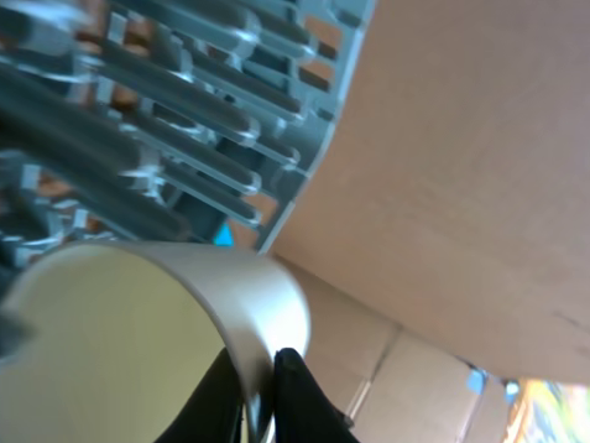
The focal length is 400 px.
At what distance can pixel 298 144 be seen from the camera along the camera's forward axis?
1.129 ft

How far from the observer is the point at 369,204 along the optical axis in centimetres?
71.4

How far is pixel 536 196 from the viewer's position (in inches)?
19.16

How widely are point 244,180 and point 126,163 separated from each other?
0.405ft

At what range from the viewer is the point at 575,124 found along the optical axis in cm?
38.3

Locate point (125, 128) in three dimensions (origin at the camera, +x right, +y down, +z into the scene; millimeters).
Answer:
(-96, -53, 218)

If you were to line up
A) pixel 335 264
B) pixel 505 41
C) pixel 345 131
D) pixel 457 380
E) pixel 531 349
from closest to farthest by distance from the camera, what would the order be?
1. pixel 505 41
2. pixel 345 131
3. pixel 531 349
4. pixel 335 264
5. pixel 457 380

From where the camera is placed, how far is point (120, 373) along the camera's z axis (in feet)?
0.44

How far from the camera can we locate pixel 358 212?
0.76 metres

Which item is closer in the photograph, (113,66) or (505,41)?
(113,66)

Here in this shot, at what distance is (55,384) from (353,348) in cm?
128.3

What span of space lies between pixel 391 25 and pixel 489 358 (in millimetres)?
1025

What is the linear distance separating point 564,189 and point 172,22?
0.44m

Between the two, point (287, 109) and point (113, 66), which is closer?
point (113, 66)

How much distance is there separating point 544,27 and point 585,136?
0.399 ft

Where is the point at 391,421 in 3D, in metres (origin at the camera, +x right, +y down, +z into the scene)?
(0.296, 0.620, 1.270)

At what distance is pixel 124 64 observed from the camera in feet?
0.57

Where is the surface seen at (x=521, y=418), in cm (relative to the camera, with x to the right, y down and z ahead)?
(69.5, 61.0, 129.8)

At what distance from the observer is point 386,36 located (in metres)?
0.40

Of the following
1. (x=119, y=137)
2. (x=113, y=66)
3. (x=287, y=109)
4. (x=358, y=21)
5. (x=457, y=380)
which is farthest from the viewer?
(x=457, y=380)

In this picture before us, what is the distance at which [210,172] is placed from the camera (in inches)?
8.94

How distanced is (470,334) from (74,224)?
103.7cm

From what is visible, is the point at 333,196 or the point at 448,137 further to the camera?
the point at 333,196
